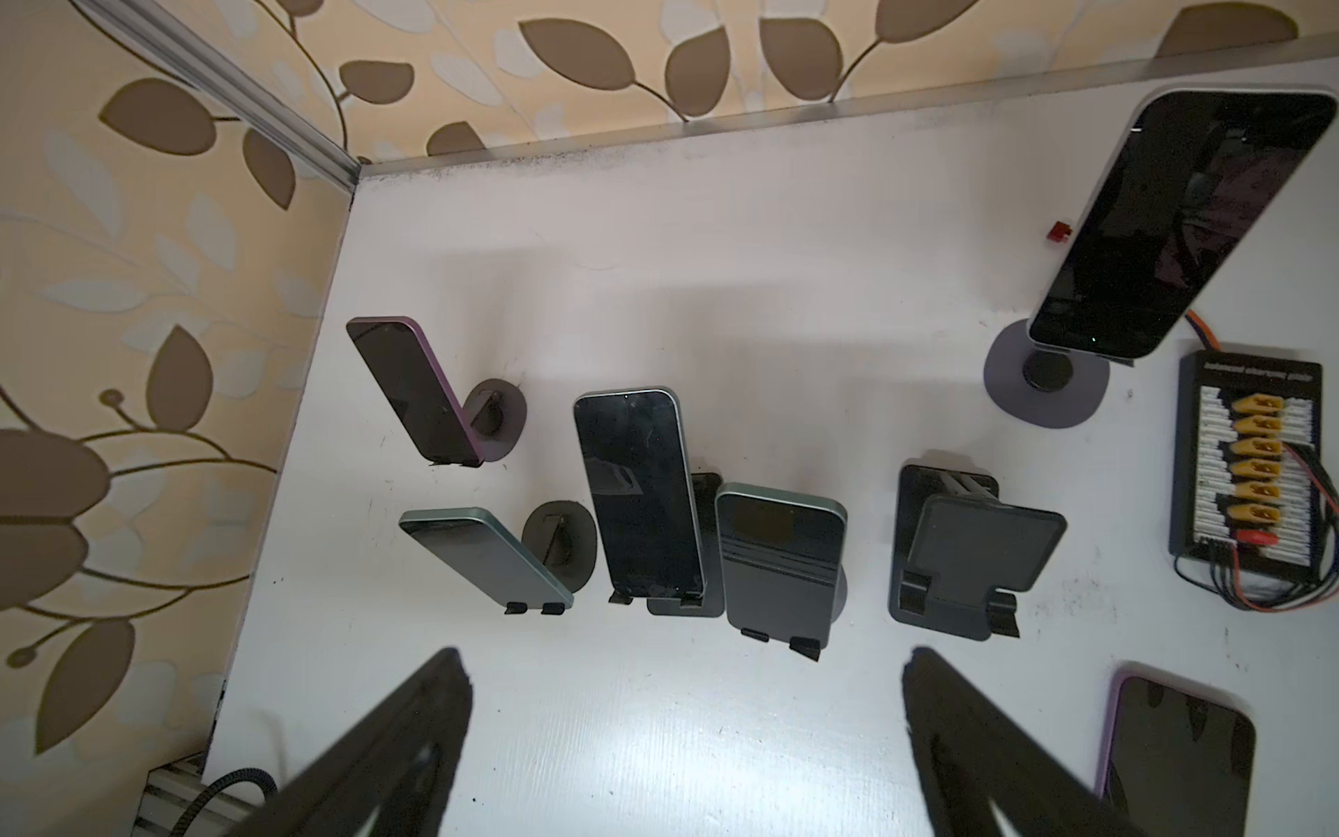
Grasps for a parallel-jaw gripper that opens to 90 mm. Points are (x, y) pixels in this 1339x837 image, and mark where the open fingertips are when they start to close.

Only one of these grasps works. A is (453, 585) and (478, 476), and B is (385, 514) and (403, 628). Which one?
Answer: A

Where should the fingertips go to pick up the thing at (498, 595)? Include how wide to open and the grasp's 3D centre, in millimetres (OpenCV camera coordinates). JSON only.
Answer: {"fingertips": [[450, 621], [471, 488]], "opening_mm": 85, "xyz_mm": [-159, 98, 330]}

